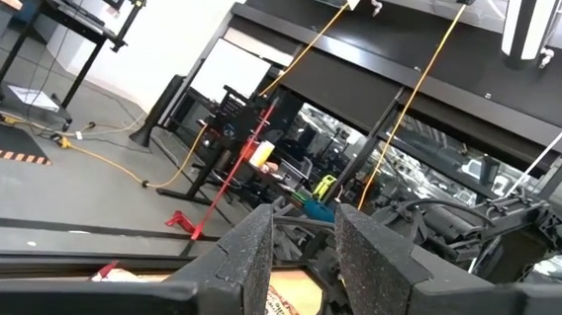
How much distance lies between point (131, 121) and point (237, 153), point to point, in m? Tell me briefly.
It's about 2.18 m.
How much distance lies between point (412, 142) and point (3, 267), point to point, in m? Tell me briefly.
It's about 3.45 m.
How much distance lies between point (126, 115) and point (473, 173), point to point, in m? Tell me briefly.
It's about 4.12 m.
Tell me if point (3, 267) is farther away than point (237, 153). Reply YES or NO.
NO
